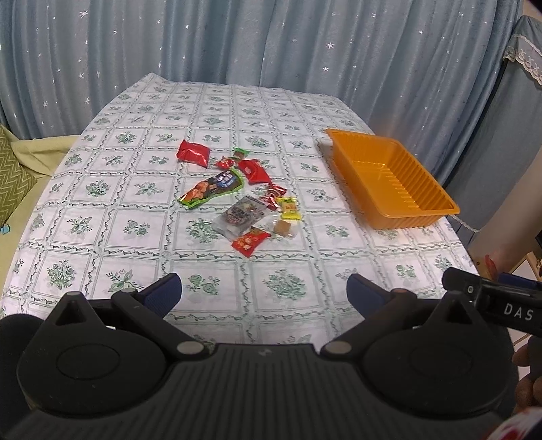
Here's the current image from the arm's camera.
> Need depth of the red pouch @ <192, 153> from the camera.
44.8 cm
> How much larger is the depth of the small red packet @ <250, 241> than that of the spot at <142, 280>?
5.4 cm
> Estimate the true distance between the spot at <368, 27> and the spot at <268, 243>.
101.9 cm
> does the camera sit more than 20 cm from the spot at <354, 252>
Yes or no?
Yes
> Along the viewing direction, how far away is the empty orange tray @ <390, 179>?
54.0 cm
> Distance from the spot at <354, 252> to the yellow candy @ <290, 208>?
12.3 cm
